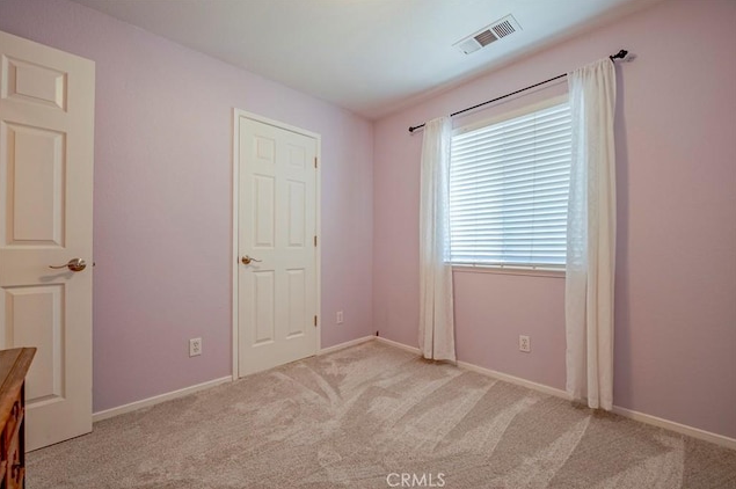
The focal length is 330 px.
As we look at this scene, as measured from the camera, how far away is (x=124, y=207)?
6.93 ft

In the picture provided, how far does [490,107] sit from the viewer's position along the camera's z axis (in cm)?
272

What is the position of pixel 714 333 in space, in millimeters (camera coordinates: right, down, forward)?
(1878, 481, 1778)

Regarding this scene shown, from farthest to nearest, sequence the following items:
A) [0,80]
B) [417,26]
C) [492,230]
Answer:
[492,230] → [417,26] → [0,80]

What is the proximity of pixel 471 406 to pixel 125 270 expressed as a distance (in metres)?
2.44

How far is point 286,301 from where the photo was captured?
117 inches

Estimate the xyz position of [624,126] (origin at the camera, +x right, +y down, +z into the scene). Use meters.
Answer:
(1.62, -0.74, 2.06)

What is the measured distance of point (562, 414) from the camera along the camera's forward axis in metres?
2.07

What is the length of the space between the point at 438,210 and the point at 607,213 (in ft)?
4.14

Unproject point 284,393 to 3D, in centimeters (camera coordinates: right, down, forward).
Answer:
(-61, 108, 237)

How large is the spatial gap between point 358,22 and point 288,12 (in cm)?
45

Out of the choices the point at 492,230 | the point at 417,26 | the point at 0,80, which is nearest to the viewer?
the point at 0,80

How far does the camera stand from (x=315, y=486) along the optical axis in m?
1.46

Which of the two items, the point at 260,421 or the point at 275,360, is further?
the point at 275,360

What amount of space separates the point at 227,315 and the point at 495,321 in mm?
2163

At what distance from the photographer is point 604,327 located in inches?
79.6

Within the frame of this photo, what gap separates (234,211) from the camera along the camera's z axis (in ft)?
8.59

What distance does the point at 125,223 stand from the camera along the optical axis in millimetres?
2115

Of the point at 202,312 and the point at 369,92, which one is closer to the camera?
the point at 202,312

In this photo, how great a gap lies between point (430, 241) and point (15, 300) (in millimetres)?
2750

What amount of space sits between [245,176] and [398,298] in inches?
75.9

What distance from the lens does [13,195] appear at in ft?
5.46

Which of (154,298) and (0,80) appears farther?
(154,298)
